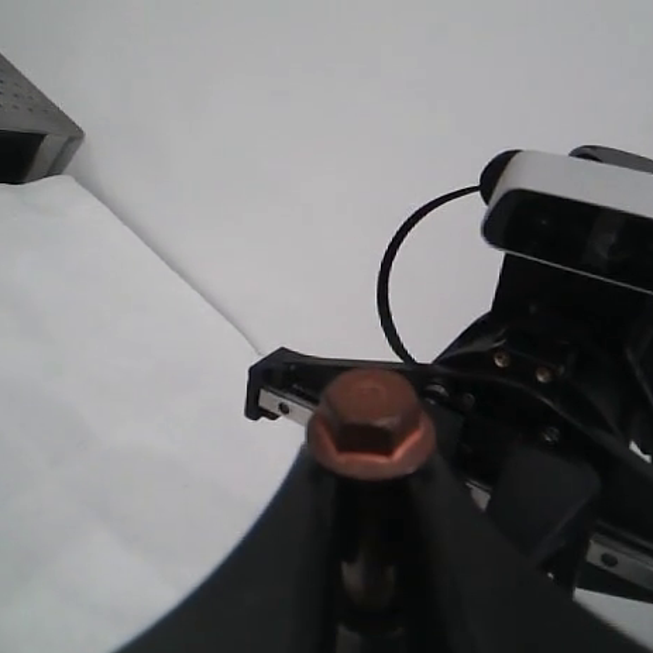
The estimated width of the rusty bolt at <368, 426> is 1.8 centimetres.
Between the rusty bolt at <368, 426> and the white cloth at <90, 466>, the one that lies farther from the camera is the white cloth.
The white cloth at <90, 466> and the rusty bolt at <368, 426> sit about 48.9 centimetres from each other.
